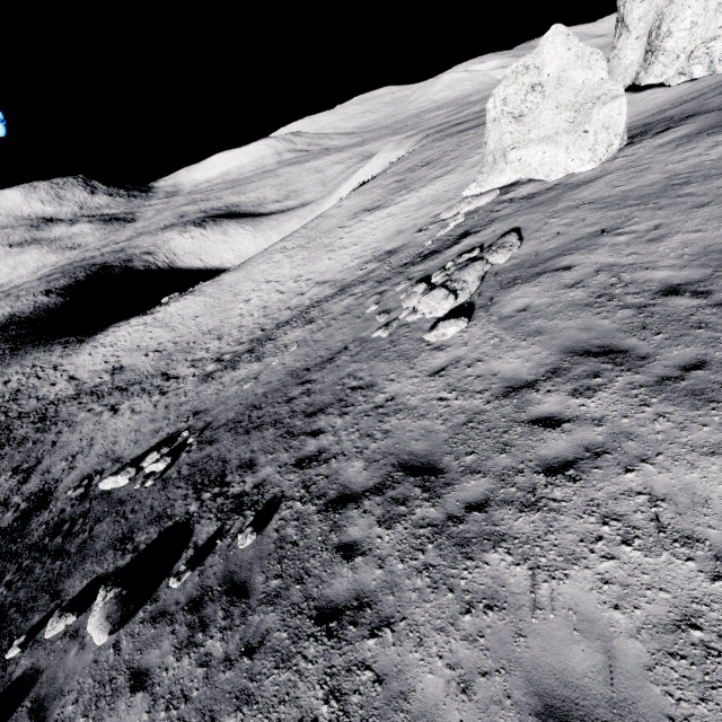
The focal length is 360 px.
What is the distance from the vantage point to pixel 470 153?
3422 cm

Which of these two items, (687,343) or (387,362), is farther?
(387,362)

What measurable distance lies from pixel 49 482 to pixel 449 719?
24.9m

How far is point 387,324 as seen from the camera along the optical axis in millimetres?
14023

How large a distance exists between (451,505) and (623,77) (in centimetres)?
3139

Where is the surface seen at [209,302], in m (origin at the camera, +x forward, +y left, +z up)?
(41.09, 17.27, 6.61)

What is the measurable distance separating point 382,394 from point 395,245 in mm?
17190

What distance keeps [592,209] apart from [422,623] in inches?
537

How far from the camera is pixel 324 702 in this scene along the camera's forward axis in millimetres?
4512

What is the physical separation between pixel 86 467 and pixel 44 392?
23.3 m

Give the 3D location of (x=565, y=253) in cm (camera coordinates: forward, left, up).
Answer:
(1094, -620, 326)

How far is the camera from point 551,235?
12523 millimetres

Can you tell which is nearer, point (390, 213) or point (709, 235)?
point (709, 235)

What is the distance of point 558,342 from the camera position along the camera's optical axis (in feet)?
25.6

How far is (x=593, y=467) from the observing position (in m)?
5.29

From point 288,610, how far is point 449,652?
278 cm

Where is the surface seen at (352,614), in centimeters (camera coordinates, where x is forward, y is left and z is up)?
(528, 12, -371)

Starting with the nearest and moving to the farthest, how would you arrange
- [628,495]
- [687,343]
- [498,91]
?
[628,495] → [687,343] → [498,91]

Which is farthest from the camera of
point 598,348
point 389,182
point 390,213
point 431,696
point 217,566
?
point 389,182

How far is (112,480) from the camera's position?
1506 centimetres

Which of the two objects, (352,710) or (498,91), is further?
(498,91)

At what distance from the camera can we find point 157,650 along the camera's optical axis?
650cm

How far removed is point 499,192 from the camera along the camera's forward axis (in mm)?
19797
